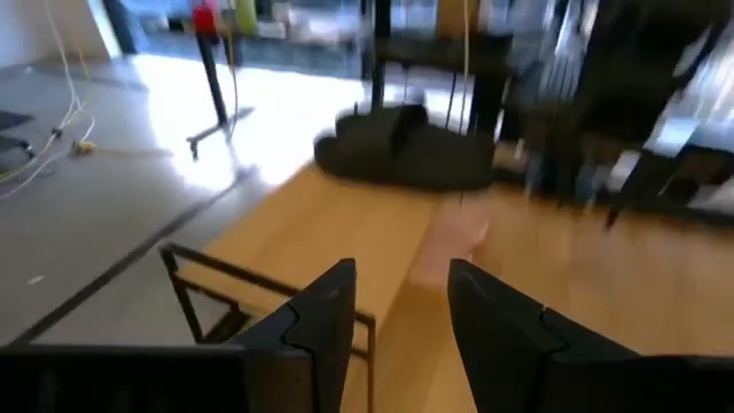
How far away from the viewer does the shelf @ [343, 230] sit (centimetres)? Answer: It's 39.2 cm away.
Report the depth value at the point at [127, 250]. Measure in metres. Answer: The camera is 1.935 m from the point at [127, 250].
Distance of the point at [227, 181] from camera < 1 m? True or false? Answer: false
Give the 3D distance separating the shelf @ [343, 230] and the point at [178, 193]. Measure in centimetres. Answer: They're about 230.8 cm apart.
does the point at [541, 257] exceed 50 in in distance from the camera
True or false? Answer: false
